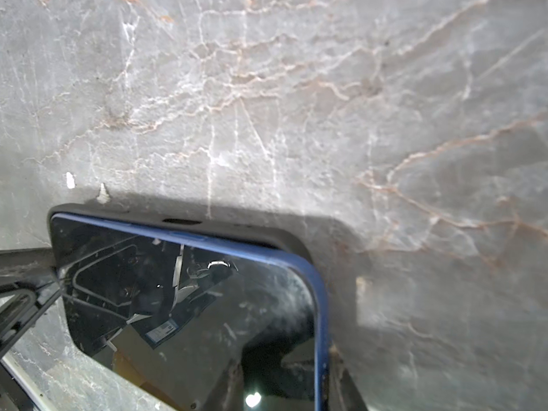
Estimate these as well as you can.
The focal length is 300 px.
| the black phone case @ <270, 237> range from camera | 0.092 metres |
